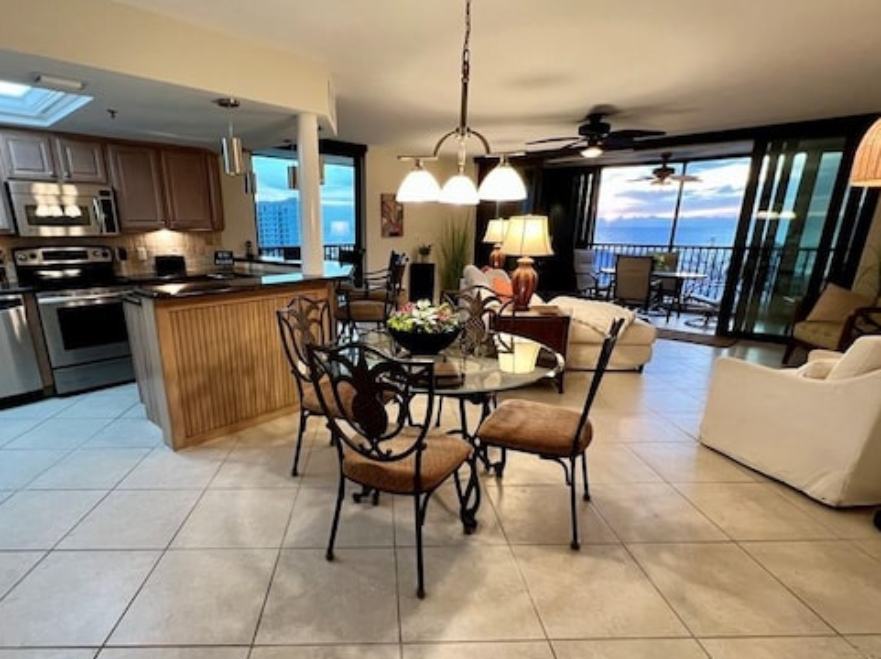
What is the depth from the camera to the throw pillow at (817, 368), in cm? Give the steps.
Edge pixels: (797, 369), (833, 369)
Physical size across the view: about 19.1 cm
Size in pixels = 833 - 797 = 36 px
Focal length: about 460 px
Distance from the camera = focal length * physical size / size in pixels = 460 * 19.1 / 36 = 244.1 cm
